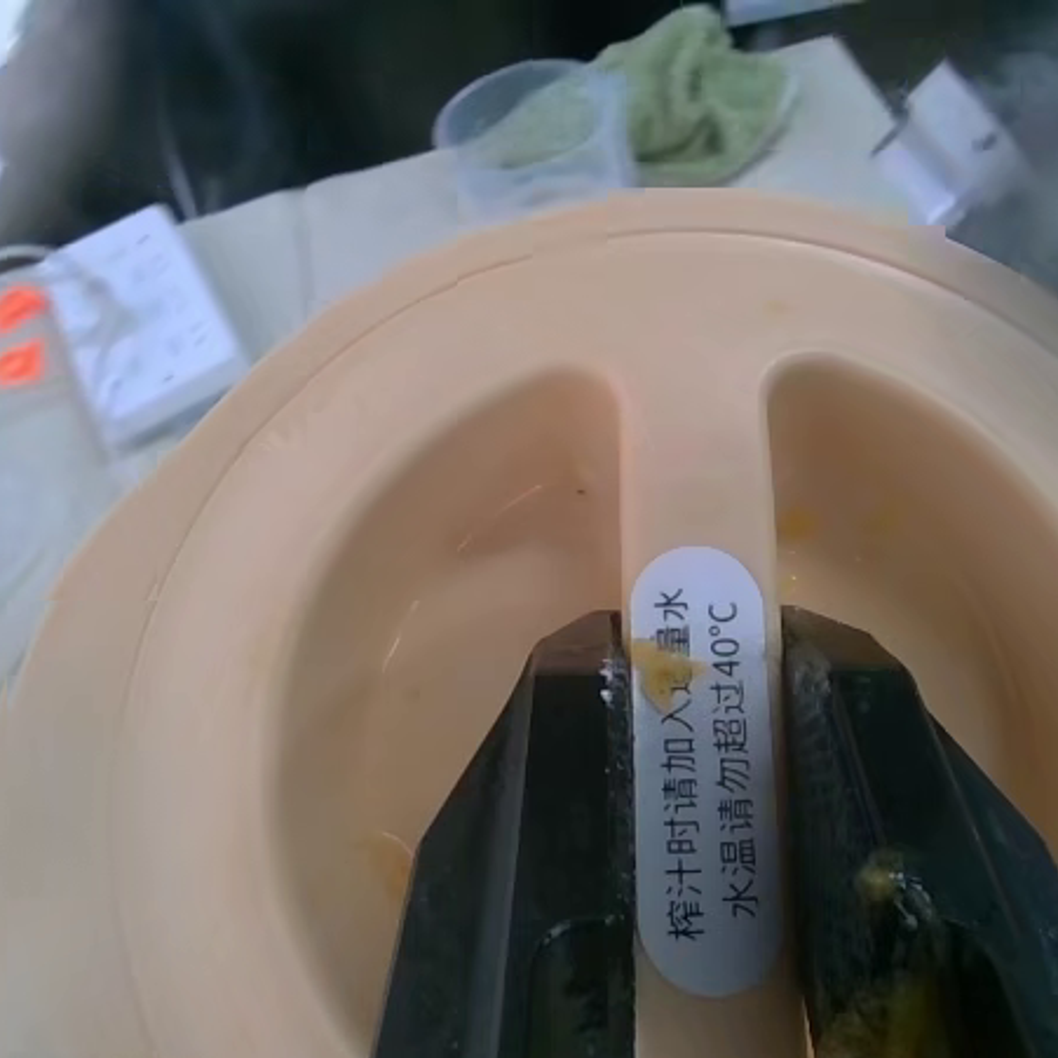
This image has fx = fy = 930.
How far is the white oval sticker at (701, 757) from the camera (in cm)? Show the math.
True span ≈ 4.0 cm
Edge pixels: (691, 547), (714, 994)
Span in the image = √((714 − 691)² + (994 − 547)²) = 448 px
Distance from the camera = focal length × true span / span in the image = 930 × 4.0 / 448 = 8.3 cm
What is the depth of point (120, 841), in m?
0.091
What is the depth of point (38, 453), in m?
0.509
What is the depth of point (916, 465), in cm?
11.3
